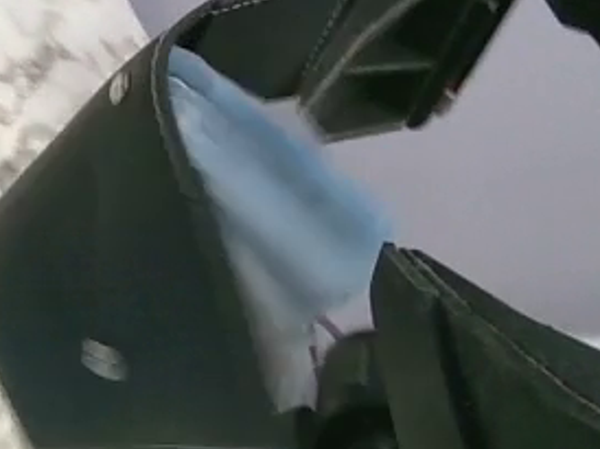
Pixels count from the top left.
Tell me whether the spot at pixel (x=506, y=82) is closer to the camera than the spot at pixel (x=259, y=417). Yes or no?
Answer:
No
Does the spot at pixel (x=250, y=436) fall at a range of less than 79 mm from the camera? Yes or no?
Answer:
No
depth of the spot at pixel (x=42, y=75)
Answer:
528 mm
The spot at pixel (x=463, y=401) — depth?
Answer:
111 mm
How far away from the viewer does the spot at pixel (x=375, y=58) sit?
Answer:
269 mm
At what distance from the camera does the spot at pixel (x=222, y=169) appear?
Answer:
173 mm
